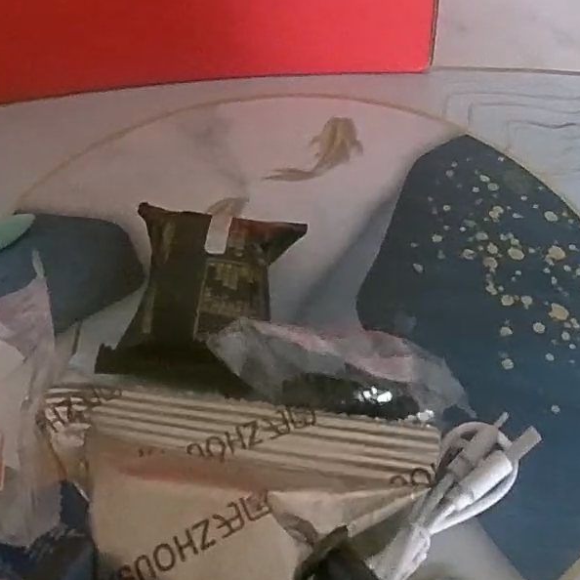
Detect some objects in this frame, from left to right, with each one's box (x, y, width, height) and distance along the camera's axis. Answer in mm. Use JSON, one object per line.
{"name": "black snack packet", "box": [96, 202, 211, 193], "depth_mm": 211}
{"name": "clear plastic wrapper", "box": [207, 318, 261, 103], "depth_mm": 160}

